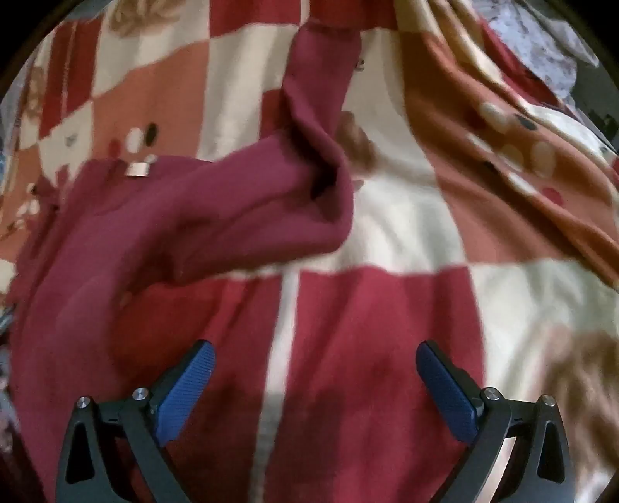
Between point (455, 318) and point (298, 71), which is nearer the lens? point (455, 318)
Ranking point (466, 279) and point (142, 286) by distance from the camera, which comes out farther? point (142, 286)
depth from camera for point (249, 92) approx. 20.5 centimeters
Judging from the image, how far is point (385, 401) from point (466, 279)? approx. 9.4 centimeters
